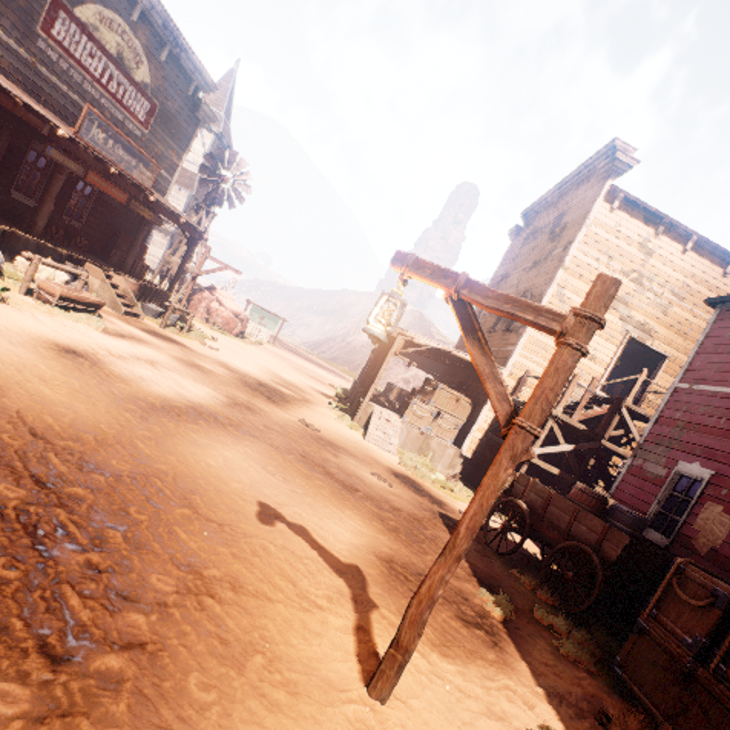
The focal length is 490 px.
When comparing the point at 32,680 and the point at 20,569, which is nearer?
the point at 32,680

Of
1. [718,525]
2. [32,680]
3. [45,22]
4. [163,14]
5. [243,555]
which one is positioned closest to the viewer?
[32,680]

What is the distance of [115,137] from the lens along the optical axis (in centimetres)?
1425

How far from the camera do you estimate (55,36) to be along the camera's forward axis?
13644mm

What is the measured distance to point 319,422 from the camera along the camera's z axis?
555 inches

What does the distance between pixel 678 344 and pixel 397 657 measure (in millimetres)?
17907

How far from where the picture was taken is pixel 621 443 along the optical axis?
55.3ft

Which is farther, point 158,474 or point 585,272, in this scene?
point 585,272

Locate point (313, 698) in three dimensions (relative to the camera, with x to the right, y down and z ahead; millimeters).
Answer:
(-346, 2238, 3084)

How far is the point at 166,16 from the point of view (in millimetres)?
16337

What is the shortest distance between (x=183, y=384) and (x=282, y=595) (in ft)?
23.0

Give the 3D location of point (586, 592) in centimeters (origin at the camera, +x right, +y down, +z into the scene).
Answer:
(428, 443, 919)

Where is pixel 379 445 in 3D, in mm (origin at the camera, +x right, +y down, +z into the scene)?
(438, 2554, 15062)

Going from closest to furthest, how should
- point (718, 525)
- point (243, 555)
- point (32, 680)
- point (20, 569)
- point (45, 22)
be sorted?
point (32, 680)
point (20, 569)
point (243, 555)
point (718, 525)
point (45, 22)

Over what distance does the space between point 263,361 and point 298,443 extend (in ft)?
44.4

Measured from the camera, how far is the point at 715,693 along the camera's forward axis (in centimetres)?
487

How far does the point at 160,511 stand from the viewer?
449 cm

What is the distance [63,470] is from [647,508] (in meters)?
10.7

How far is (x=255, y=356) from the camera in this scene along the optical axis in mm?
23331

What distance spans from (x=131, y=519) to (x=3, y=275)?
10.7 m

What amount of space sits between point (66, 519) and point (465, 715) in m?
3.52

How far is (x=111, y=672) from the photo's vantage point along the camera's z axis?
99.6 inches
